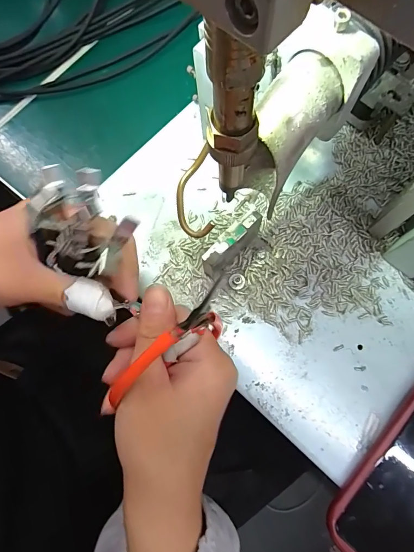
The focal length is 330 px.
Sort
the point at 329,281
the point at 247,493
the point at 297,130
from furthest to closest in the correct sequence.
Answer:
the point at 247,493
the point at 329,281
the point at 297,130

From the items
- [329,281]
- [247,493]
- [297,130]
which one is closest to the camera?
[297,130]

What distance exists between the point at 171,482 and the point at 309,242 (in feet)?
0.611

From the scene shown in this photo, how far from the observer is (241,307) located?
0.804 ft

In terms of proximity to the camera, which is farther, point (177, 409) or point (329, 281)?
point (329, 281)

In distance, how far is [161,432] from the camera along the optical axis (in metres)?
0.161

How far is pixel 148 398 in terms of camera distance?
0.164 metres

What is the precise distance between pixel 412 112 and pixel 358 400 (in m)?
0.245

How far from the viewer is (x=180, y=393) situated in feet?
0.538

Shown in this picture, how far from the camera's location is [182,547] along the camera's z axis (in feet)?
0.542

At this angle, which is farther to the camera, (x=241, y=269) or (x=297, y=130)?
(x=241, y=269)

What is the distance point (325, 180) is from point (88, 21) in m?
0.269

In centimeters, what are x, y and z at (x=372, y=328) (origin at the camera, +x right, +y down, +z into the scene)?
(12.3, 4.0, 23.8)

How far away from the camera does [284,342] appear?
23.8cm

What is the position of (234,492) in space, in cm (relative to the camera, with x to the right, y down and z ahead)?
(3.3, 25.6, 38.3)

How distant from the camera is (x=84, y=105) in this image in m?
0.326

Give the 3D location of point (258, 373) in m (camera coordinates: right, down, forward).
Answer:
(0.038, 0.071, 0.233)

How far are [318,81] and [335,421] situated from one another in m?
0.207

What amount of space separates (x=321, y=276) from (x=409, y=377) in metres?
0.094

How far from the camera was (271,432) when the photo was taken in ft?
1.456

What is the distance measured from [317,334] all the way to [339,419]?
59 millimetres

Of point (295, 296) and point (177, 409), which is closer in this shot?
point (177, 409)

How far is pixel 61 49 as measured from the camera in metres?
0.319
